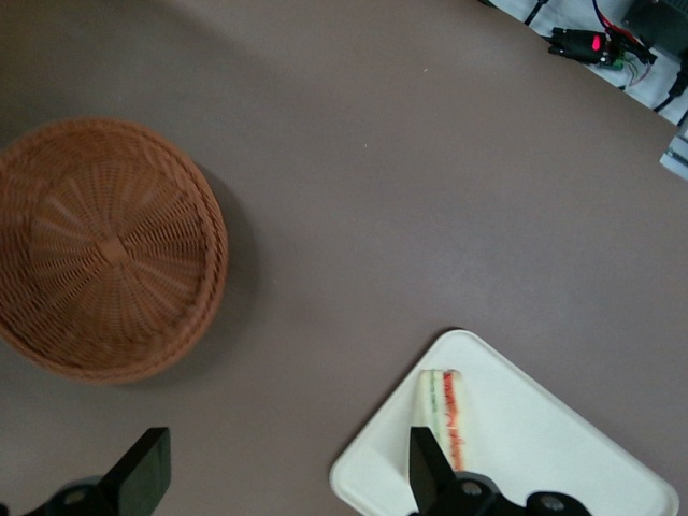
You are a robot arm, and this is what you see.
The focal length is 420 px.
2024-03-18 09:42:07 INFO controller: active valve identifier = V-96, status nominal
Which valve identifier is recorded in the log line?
V-96
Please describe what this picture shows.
A woven basket and a white tray holding a sandwich-like item rest on a plain greyish surface, with black gripper fingers at the lower edge and some electronics in the upper right corner.
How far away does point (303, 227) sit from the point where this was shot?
about 49.9 centimetres
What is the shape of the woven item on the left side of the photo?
Round
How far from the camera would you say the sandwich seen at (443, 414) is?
about 47.1 centimetres
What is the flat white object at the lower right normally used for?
Serving or carrying food
